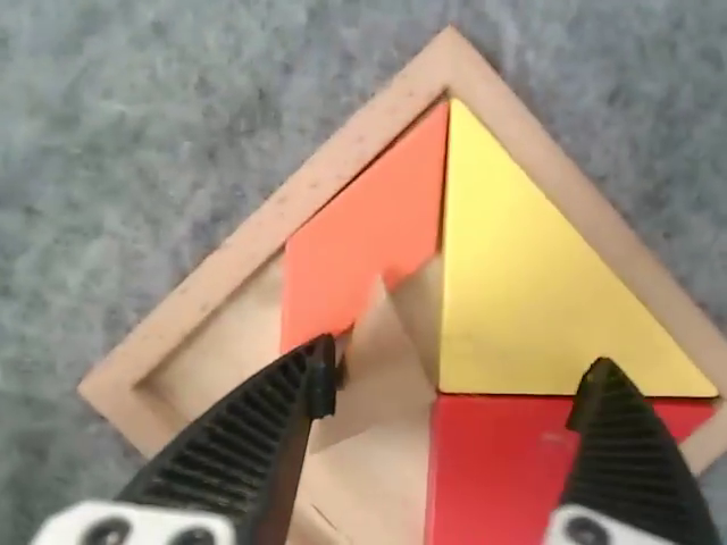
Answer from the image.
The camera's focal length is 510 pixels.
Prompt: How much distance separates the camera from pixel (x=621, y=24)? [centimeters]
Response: From the look of it, pixel (x=621, y=24) is 12.5 cm from the camera.

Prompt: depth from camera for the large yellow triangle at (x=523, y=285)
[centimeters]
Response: The large yellow triangle at (x=523, y=285) sits 12.3 cm from the camera.

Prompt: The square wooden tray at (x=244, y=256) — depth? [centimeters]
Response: The depth of the square wooden tray at (x=244, y=256) is 12.4 cm.

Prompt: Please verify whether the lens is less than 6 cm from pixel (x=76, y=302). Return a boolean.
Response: False

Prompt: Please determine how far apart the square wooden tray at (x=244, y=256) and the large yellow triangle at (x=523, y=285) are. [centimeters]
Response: The real-world distance between the square wooden tray at (x=244, y=256) and the large yellow triangle at (x=523, y=285) is approximately 6.7 cm.

